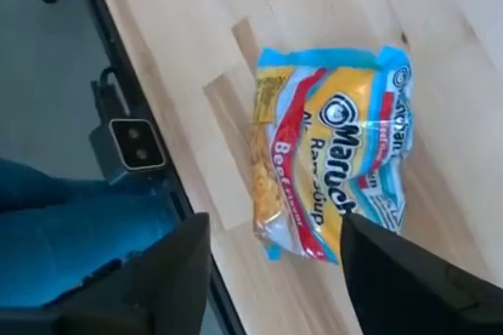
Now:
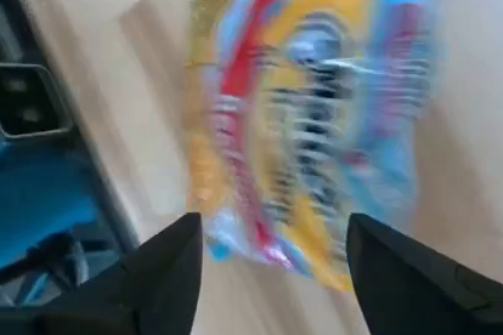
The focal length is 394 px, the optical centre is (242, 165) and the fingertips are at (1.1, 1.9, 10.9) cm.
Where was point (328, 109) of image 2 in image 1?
[346, 152]
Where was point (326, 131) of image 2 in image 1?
[345, 165]
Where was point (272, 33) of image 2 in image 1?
[310, 105]
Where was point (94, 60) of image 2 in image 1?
[184, 116]
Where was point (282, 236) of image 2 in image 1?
[318, 236]
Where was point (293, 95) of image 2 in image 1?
[323, 143]
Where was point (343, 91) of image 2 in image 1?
[354, 141]
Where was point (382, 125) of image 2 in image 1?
[380, 161]
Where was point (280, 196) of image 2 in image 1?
[316, 208]
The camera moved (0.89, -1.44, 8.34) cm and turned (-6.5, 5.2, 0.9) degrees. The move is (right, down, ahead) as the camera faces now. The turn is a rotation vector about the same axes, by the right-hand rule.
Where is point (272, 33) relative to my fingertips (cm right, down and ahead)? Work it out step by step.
Match in image 1: (310, 105)
Lens distortion: small
Without the rotation = (310, 105) rotated by (6.5, -5.2, -0.9) degrees = (273, 58)
Disparity in y = 58 - 33 = 25 px
Pixels from centre = 58 - 165 = -107 px
Depth = (focal length · move down - pixels from centre · move ahead) / disparity = (394 · (-1.44) - (-107) · 8.34) / 25 = (-567.36 - (-892.38)) / 25 = 325.02 / 25 = 13.0 cm
Right of the camera = (x - centre x) · depth / focal length = (272 - 242) · 13.0 / 394 = 1.0 cm
Down from the camera = (y - centre y) · depth / focal length = (33 - 165) · 13.0 / 394 = -4.4 cm
From the fingertips = (right, down, depth) - fingertips = (1.0, -4.4, 13.0) - (1.1, 1.9, 10.9) = (-0.1, -6.3, 2.1) cm
Between the fingers? no
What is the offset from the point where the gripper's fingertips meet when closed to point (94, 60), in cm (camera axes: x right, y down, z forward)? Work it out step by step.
Match in image 1: (184, 116)
Lens distortion: small
Without the rotation = (184, 116) rotated by (6.5, -5.2, -0.9) degrees = (144, 70)
Disparity in x = 144 - 94 = 50 px
Pixels from centre = 144 - 242 = -98 px
Depth = (focal length · move right - pixels from centre · move ahead) / disparity = (394 · 0.89 - (-98) · 8.34) / 50 = (350.66 - (-817.32)) / 50 = 1167.98 / 50 = 23.4 cm
Right of the camera = (x - centre x) · depth / focal length = (94 - 242) · 23.4 / 394 = -8.8 cm
Down from the camera = (y - centre y) · depth / focal length = (60 - 165) · 23.4 / 394 = -6.2 cm
From the fingertips = (right, down, depth) - fingertips = (-8.8, -6.2, 23.4) - (1.1, 1.9, 10.9) = (-9.9, -8.1, 12.5) cm
Between the fingers? no
